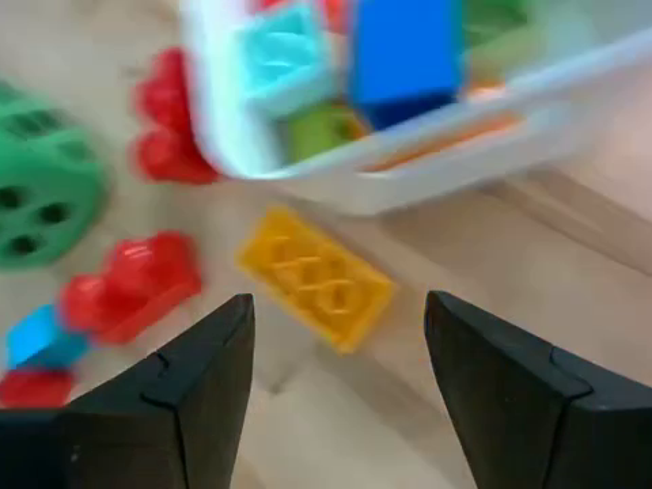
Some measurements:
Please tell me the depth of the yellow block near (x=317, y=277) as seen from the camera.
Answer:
I'd say 17.7 centimetres.
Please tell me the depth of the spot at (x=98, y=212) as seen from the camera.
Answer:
I'd say 25.4 centimetres.
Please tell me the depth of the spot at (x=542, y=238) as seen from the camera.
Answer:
I'd say 17.2 centimetres.
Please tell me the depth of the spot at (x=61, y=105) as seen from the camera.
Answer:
I'd say 28.9 centimetres.
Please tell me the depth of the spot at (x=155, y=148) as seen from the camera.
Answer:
I'd say 21.0 centimetres.
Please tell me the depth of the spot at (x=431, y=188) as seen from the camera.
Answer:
I'd say 16.7 centimetres.
